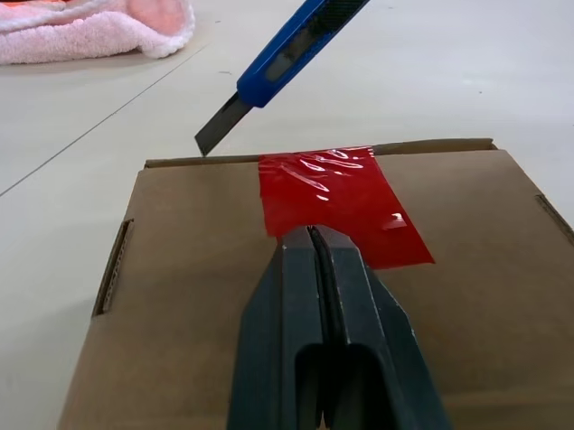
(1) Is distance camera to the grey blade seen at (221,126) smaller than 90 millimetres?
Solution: No
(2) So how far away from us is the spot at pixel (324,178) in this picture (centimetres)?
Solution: It's about 13.0 centimetres away.
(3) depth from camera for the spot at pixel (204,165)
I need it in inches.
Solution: I'd estimate 5.3 inches.
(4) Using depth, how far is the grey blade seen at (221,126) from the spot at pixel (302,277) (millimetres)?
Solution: 95 millimetres or so.
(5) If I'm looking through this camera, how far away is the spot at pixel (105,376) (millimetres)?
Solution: The camera is 81 millimetres from the spot at pixel (105,376).
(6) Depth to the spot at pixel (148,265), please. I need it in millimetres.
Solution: Its depth is about 104 millimetres.
